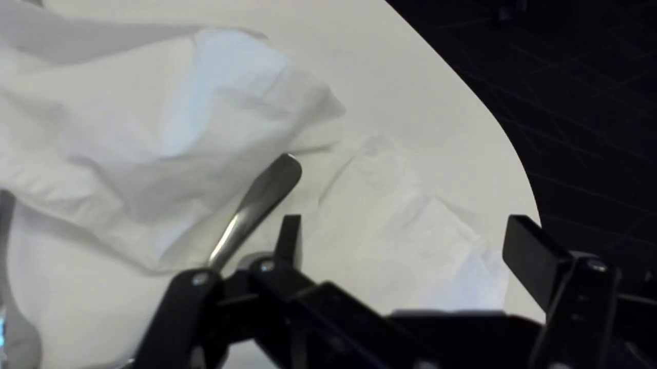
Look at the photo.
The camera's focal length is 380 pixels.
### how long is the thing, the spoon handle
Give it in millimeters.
Approx. 64 millimeters

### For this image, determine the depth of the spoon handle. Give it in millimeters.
Approx. 187 millimeters

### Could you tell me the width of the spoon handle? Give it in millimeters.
Approx. 15 millimeters

